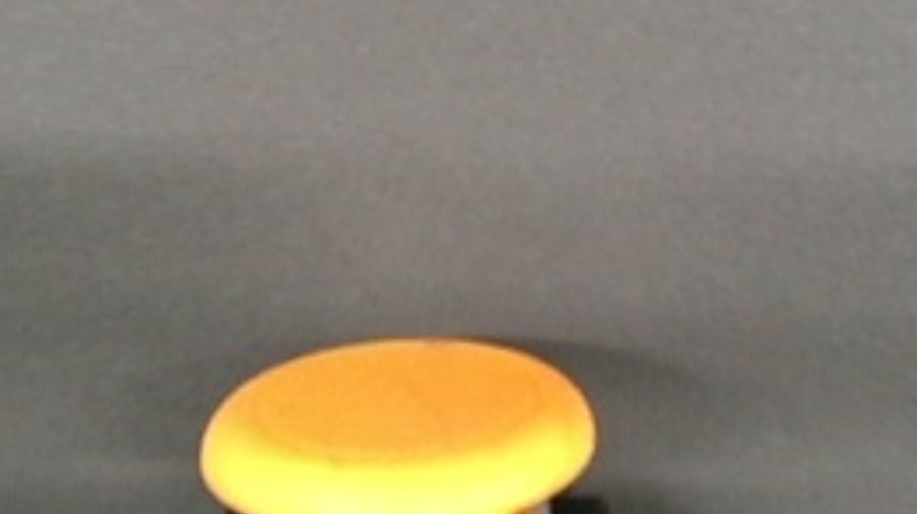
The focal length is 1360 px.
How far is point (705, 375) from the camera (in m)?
0.163
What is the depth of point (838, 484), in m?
0.164
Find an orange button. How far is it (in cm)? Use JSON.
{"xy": [386, 452], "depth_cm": 13.3}
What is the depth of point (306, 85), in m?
0.159
